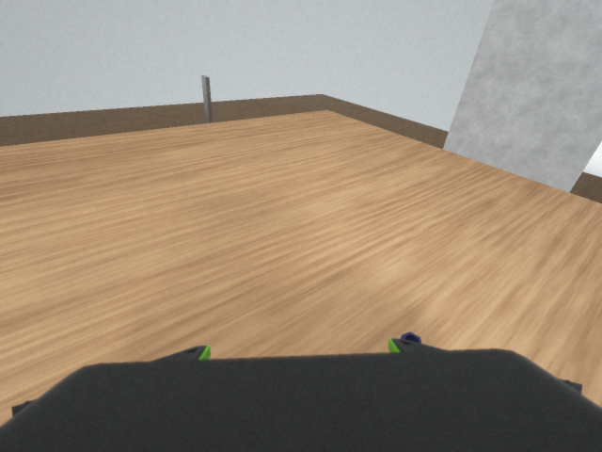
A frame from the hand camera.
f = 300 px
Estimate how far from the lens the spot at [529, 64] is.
Roughly 41.2 inches
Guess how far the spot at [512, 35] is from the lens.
Roughly 41.7 inches
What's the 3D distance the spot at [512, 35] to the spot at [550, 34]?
Roughly 4.5 inches
